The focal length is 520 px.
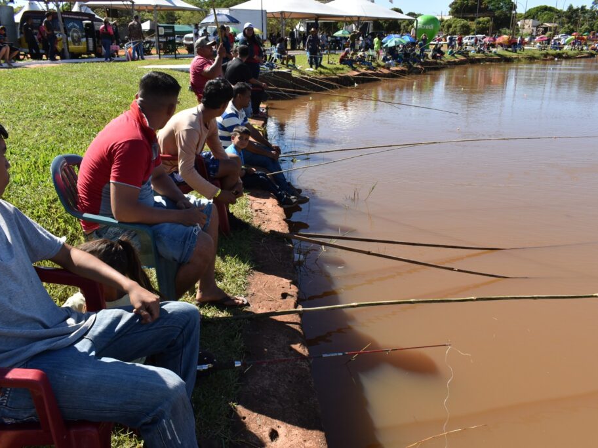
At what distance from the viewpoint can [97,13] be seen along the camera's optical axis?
116 ft

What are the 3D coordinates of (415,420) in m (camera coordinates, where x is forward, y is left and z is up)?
(2.98, -0.67, -1.14)

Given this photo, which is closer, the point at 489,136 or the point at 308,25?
the point at 489,136

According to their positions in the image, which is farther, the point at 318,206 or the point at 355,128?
the point at 355,128

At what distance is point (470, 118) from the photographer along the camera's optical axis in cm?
1290

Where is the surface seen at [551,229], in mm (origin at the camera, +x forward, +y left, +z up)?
(5762, -2818, -62)

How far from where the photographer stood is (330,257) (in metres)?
4.88

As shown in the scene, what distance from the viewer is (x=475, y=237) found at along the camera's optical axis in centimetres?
549

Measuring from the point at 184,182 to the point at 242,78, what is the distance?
190 inches

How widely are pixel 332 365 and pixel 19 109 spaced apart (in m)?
5.53

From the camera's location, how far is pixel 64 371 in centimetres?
163

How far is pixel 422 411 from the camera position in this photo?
304cm

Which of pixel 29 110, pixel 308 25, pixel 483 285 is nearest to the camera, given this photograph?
pixel 483 285

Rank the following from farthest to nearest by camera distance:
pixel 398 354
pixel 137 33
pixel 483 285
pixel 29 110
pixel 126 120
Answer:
pixel 137 33, pixel 29 110, pixel 483 285, pixel 398 354, pixel 126 120

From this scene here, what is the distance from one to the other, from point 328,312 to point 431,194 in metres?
3.43

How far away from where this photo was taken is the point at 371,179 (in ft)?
24.2

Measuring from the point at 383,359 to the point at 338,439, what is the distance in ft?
2.53

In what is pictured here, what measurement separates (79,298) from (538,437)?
2571mm

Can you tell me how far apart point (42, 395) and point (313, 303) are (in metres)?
2.74

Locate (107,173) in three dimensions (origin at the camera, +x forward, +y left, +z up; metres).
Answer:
(2.67, 1.00, 0.26)

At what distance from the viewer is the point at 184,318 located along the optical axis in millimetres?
2062

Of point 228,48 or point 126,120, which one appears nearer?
point 126,120

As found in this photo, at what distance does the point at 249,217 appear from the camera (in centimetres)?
470
